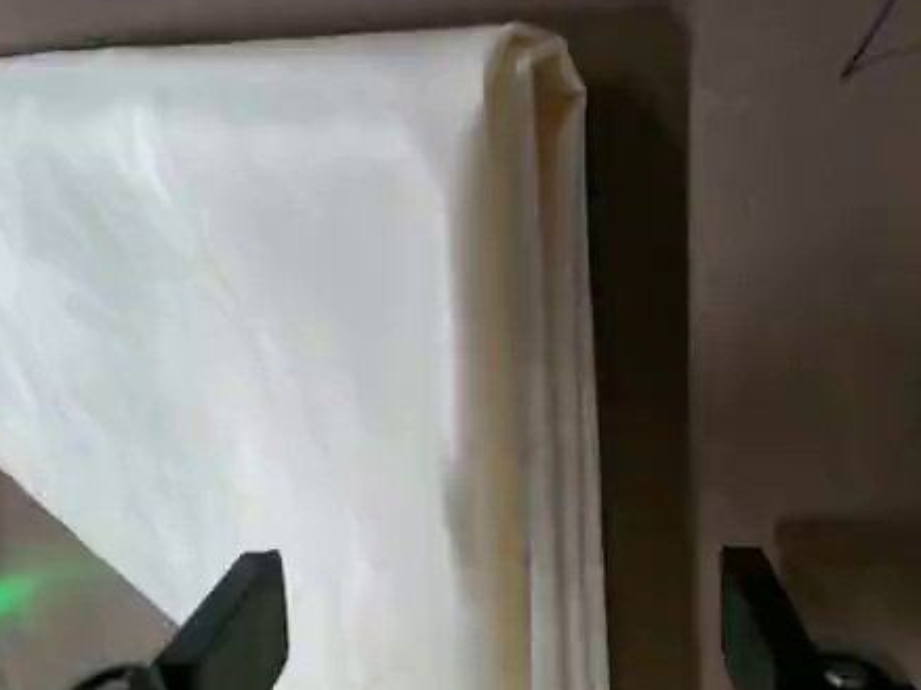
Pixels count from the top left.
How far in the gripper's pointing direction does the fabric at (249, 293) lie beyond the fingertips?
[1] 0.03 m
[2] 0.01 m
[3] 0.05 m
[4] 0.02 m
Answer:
[3] 0.05 m
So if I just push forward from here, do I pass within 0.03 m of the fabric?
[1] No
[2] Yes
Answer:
[1] No
